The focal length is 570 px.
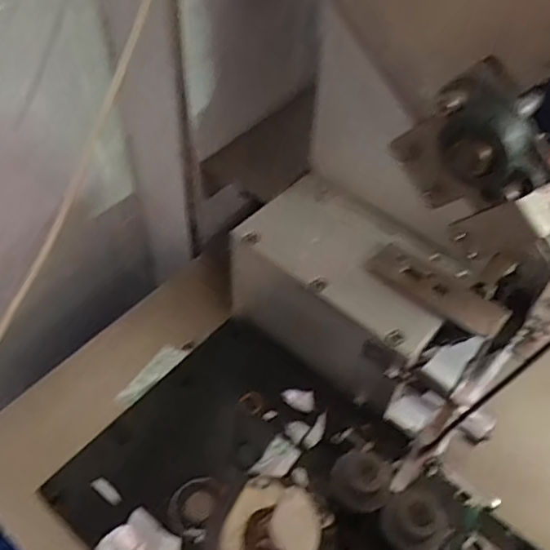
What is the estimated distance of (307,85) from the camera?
0.549 m

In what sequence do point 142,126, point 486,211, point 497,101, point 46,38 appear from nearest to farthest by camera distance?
point 497,101
point 486,211
point 46,38
point 142,126

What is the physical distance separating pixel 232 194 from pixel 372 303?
0.756ft

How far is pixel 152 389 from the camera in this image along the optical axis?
0.571 m

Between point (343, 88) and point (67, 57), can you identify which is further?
point (67, 57)

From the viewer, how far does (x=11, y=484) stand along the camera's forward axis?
1.615 ft

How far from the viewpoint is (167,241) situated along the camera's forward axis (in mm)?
748

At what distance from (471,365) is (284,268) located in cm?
18.2

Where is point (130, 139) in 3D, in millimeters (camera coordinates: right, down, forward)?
(-164, -154, 654)

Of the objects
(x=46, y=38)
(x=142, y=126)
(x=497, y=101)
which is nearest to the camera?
(x=497, y=101)

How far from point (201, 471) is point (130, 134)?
372 millimetres

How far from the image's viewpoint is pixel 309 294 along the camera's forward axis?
0.499m

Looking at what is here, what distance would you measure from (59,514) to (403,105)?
0.445m

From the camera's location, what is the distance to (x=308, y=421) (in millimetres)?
542

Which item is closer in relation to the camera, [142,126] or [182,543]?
[182,543]

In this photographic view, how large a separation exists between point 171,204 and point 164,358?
204 mm

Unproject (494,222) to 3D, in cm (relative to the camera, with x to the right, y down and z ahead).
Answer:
(17.5, -4.2, 45.7)

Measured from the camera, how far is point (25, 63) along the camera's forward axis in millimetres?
509

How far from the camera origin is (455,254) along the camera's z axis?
1.699 feet

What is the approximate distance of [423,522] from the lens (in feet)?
1.297

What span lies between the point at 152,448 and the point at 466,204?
1.156 ft

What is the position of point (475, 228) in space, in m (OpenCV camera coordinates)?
(0.165, -0.038, 0.474)

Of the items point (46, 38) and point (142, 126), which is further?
point (142, 126)
